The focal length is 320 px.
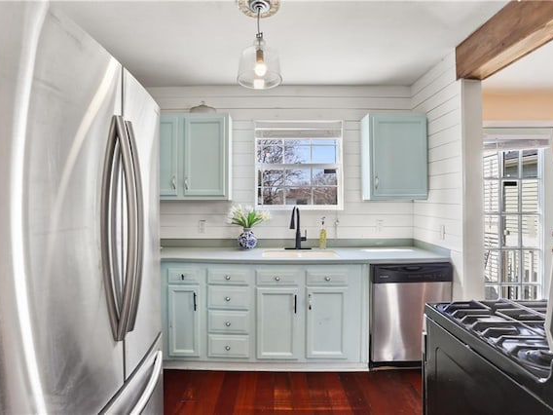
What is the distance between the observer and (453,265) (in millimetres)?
2499

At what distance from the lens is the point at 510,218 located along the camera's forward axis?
346 cm

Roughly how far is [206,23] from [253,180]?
1.47 m

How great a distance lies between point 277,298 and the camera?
97.8 inches

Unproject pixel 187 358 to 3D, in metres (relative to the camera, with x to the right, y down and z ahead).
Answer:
(-0.70, 1.18, 2.51)

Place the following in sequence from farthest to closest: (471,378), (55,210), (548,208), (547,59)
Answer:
(548,208) > (547,59) > (471,378) > (55,210)

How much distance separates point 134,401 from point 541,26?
104 inches

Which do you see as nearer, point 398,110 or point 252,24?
point 252,24

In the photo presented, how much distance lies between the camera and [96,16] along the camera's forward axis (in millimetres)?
1969

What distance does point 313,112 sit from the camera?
3200mm

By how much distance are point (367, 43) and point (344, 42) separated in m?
0.18

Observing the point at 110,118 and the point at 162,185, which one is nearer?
the point at 110,118

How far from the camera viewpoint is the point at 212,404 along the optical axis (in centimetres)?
211

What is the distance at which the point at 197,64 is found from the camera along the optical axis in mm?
2668

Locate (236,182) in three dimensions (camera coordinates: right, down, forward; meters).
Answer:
(-0.40, -0.25, 3.18)

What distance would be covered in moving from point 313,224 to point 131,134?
2.29 metres

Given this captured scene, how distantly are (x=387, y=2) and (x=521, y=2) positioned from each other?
0.74m

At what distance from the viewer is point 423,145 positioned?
286 cm

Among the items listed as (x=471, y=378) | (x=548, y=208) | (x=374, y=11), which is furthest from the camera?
(x=548, y=208)

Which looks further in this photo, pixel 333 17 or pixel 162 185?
pixel 162 185

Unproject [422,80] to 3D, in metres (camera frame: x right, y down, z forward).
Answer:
(1.34, -1.17, 2.98)

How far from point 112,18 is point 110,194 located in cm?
162

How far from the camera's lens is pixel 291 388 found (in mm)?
2308
